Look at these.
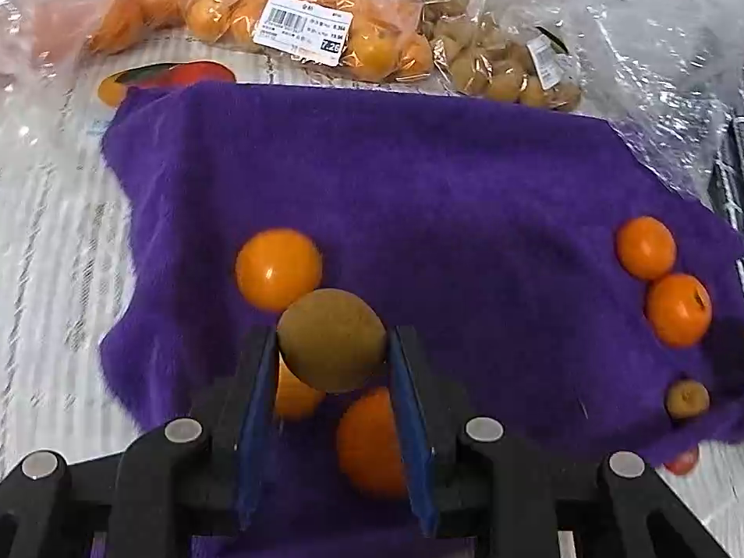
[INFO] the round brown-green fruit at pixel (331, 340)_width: 0.026 m.
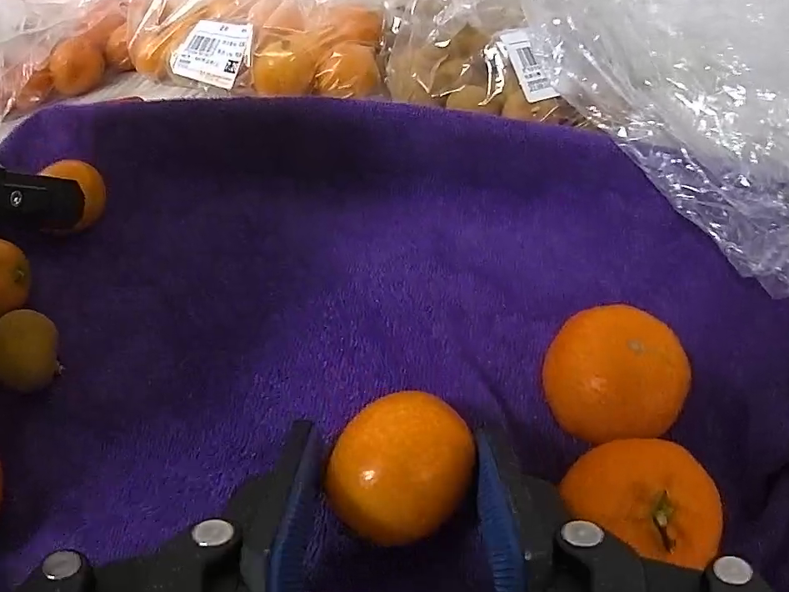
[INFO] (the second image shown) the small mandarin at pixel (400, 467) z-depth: 0.103 m.
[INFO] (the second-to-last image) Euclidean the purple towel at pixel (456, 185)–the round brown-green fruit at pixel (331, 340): 0.171 m.
